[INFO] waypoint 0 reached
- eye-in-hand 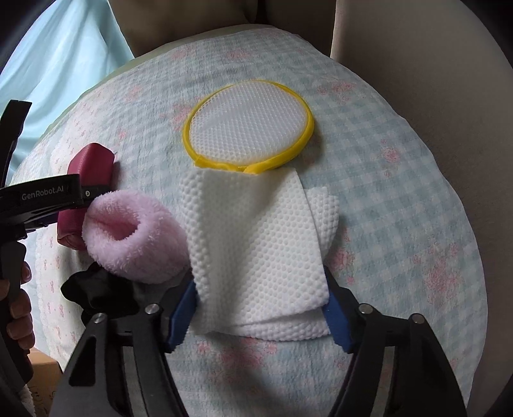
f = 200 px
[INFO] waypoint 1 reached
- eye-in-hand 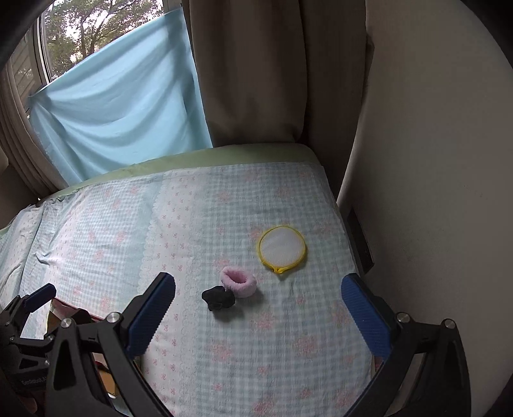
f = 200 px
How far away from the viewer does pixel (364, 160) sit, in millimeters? 589mm.
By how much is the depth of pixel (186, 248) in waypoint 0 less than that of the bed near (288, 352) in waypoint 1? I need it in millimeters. 198mm.
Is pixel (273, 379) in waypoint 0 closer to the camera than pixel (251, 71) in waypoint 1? Yes.
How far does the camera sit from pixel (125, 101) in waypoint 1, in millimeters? 673mm.
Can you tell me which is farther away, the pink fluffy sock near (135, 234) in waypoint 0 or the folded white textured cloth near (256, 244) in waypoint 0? The folded white textured cloth.
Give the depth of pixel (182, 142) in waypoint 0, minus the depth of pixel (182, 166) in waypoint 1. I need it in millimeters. -504mm.
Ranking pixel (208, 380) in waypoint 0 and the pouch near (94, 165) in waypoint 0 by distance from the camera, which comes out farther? The pouch near (94, 165) in waypoint 0.
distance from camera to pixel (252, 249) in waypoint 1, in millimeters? 466mm.
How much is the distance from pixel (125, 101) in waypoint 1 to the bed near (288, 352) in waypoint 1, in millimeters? 1151mm.
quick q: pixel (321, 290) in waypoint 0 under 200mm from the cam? Yes.
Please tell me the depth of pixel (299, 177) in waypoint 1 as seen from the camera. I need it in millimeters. 586mm.
